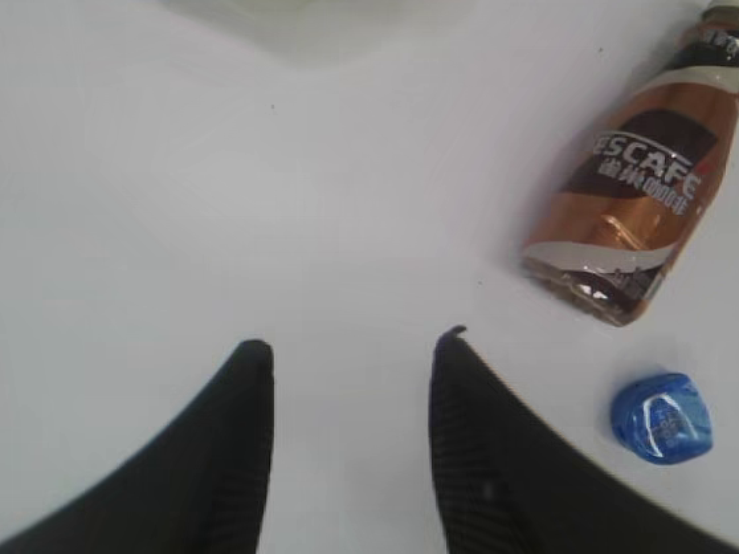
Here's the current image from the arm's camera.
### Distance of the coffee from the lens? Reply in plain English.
Measured from the camera, the coffee is 26.7 cm away.

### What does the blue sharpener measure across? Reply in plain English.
The width across the blue sharpener works out to 4.2 cm.

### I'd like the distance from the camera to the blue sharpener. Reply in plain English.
The depth of the blue sharpener is 30.0 cm.

